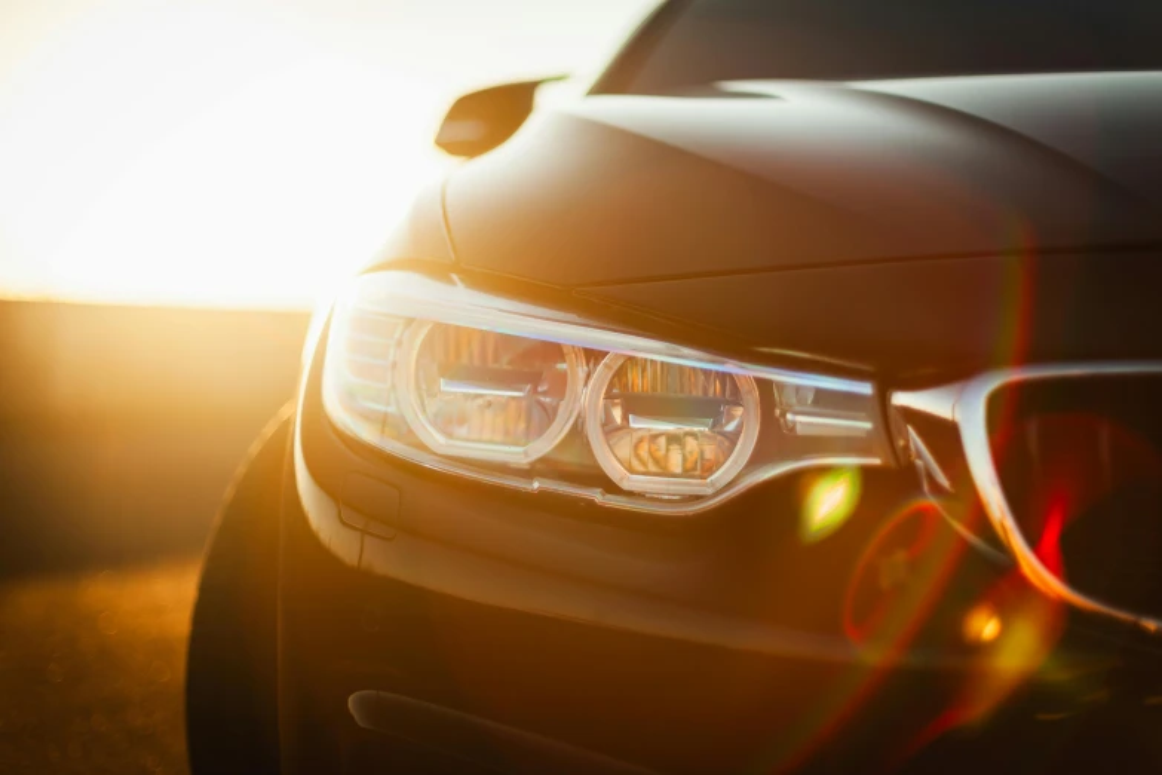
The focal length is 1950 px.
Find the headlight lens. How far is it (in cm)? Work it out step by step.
Location: (573, 401)
Endpoints: (328, 357), (889, 455)
Apparent size = √((889 - 328)² + (455 - 357)²) = 569 px
Physical size ≈ 45.3 cm
Depth = focal length × physical size / apparent size = 1950 × 45.3 / 569 = 155.2 cm
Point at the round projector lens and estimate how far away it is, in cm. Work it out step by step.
Location: (488, 392)
Endpoints: (398, 377), (579, 406)
Apparent size = √((579 - 398)² + (406 - 377)²) = 183 px
Physical size ≈ 14.8 cm
Depth = focal length × physical size / apparent size = 1950 × 14.8 / 183 = 157.7 cm
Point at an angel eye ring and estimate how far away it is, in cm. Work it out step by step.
Location: (670, 425)
Endpoints: (585, 411), (757, 437)
Apparent size = √((757 - 585)² + (437 - 411)²) = 174 px
Physical size ≈ 13.7 cm
Depth = focal length × physical size / apparent size = 1950 × 13.7 / 174 = 153.5 cm
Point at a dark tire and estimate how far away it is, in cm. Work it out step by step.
Location: (239, 625)
Endpoints: (224, 771), (284, 411)
Apparent size = √((284 - 224)² + (771 - 411)²) = 365 px
Physical size ≈ 34.3 cm
Depth = focal length × physical size / apparent size = 1950 × 34.3 / 365 = 183.2 cm
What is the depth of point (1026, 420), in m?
1.43
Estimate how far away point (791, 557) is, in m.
1.45
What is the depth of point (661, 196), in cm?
170.6
